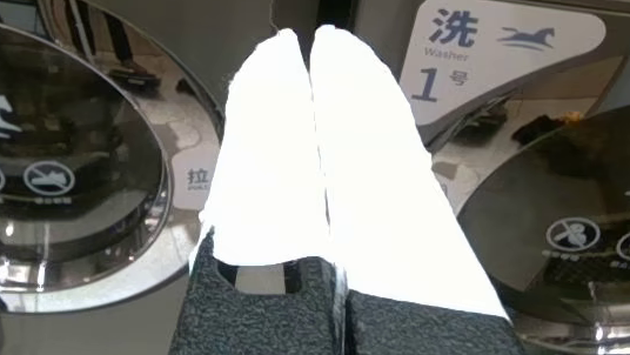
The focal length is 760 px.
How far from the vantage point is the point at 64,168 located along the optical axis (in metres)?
0.796

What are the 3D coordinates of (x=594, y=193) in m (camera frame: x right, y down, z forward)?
(0.273, 0.013, 0.790)

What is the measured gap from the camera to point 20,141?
2.499 ft

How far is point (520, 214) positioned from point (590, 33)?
24.9 centimetres

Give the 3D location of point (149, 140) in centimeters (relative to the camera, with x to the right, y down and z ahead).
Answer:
(-16.8, -3.8, 76.3)

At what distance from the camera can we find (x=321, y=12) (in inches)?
27.47

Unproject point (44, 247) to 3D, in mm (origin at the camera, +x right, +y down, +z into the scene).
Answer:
(-321, 82, 890)

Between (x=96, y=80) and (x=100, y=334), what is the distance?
46.5cm

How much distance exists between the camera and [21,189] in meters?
0.813

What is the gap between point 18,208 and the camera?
836 mm

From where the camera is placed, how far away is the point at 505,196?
31.11 inches

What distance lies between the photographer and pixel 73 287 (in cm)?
92.7

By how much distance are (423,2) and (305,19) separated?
113 millimetres

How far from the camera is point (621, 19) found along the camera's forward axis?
60.2cm

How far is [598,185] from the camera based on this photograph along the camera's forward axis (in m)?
0.780
